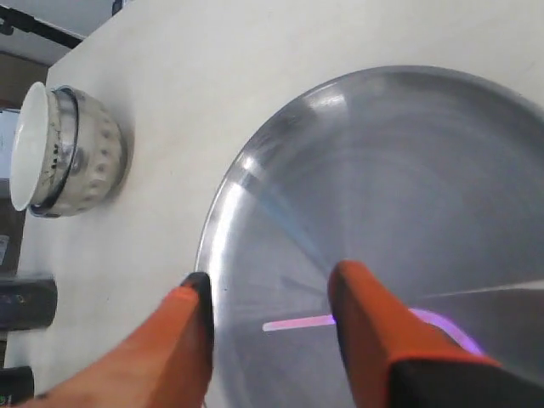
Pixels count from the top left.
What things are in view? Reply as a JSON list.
["large round metal dish", "stack of bowls", "pink strip", "orange and black gripper fingers", "dark cylindrical objects", "pale tabletop"]

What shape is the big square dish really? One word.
Round

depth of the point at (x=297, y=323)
259 mm

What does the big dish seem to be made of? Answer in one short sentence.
It seems to be made of metal.

